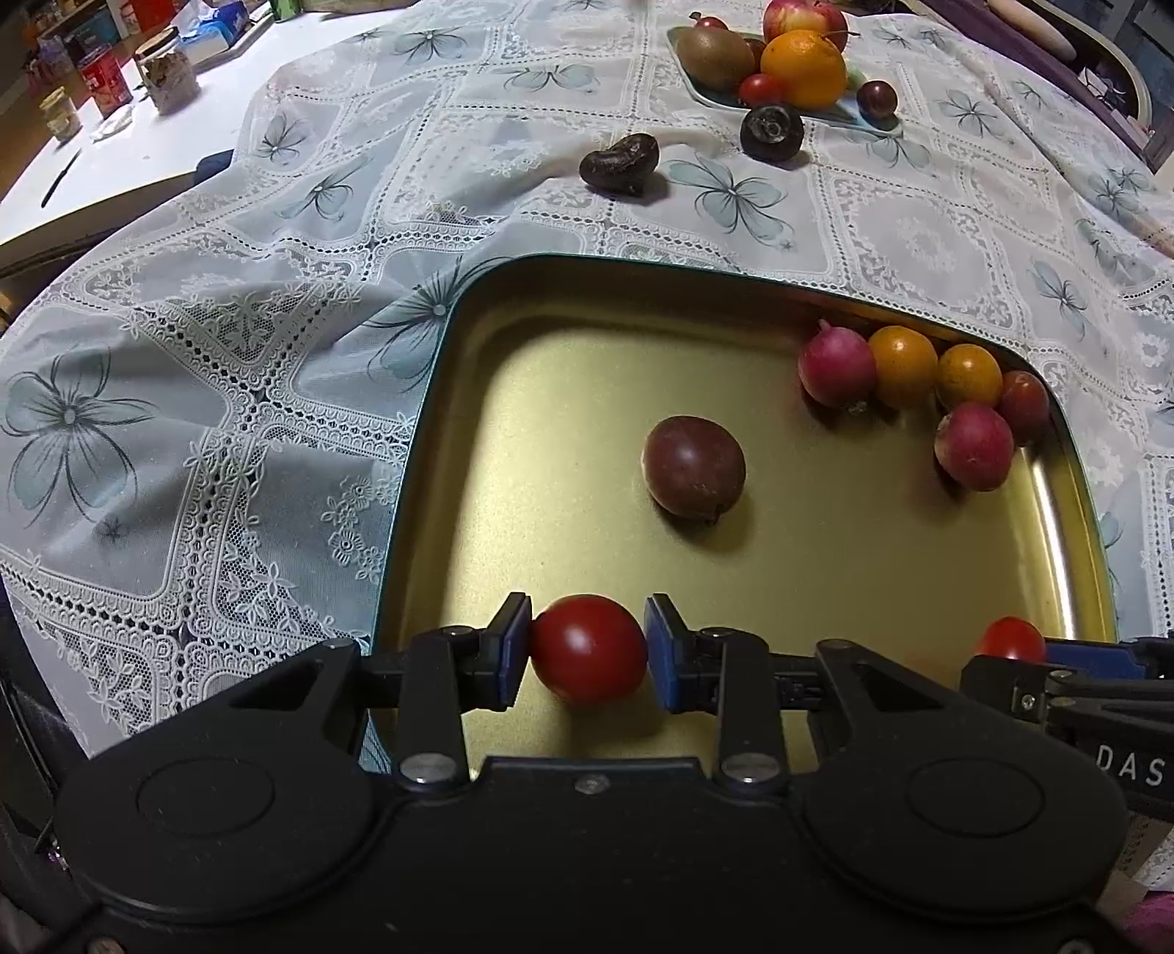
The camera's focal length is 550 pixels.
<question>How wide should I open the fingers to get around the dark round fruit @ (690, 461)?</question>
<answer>Approximately 39mm.</answer>
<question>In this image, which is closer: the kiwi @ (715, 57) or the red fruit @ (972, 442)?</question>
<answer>The red fruit.</answer>
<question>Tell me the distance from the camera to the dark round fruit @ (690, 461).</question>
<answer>Approximately 191mm.</answer>
